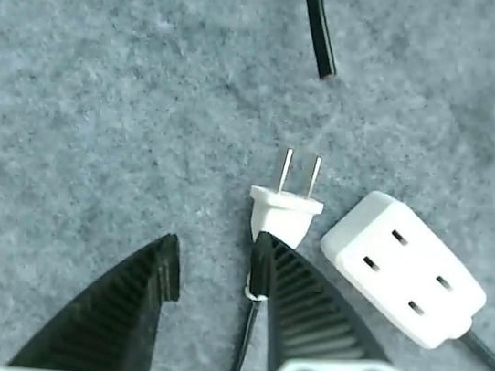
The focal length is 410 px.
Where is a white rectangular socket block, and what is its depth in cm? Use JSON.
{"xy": [401, 268], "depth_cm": 13.9}
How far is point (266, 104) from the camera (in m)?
0.162
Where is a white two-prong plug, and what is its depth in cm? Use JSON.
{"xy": [285, 207], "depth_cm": 14.7}
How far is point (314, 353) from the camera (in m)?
0.082
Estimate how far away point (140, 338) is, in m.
0.094
